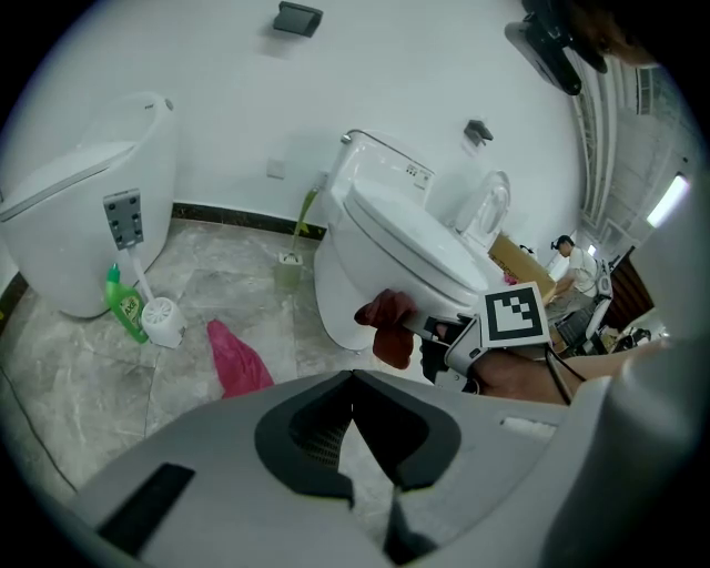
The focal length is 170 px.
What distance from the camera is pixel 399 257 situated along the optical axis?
24.8cm

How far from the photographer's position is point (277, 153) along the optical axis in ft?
2.09

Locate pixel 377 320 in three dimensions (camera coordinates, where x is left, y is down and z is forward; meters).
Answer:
(-0.038, 0.058, 0.269)

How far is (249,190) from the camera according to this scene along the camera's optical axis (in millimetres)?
710

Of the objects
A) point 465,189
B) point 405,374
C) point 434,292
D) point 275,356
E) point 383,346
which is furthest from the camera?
point 465,189

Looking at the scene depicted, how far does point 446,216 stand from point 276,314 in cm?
129.2

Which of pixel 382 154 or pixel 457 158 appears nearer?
pixel 382 154

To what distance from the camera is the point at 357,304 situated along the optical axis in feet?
1.52

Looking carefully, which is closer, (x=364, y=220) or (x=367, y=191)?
(x=364, y=220)

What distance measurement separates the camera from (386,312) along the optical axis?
258 millimetres

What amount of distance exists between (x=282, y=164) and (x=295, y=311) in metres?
0.71

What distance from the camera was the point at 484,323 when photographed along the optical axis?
0.452 ft

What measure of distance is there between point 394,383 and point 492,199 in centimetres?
130.7

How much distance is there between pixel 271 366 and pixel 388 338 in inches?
13.98

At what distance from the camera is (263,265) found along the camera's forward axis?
2.231 feet

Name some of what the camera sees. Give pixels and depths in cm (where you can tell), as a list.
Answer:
- green bottle (124, 308)
- toilet (383, 237): 26.0 cm

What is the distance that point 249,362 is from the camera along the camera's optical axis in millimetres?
382

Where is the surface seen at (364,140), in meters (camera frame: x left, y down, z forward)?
(-0.034, -0.495, 0.467)
